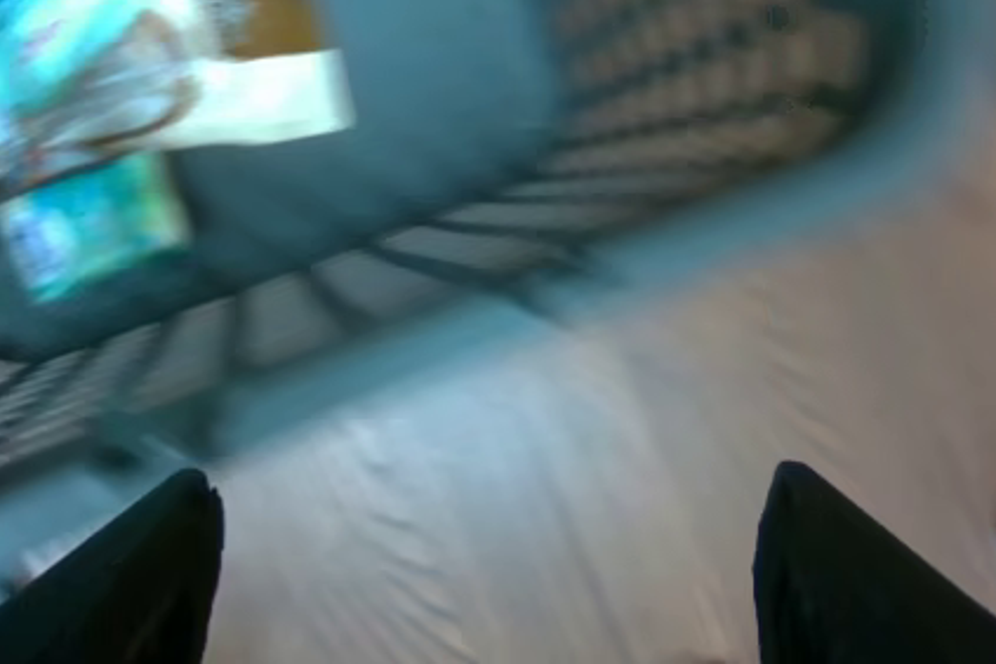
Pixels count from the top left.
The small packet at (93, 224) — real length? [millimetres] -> 80
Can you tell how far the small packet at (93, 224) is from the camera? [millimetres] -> 370
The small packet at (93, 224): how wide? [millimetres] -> 51
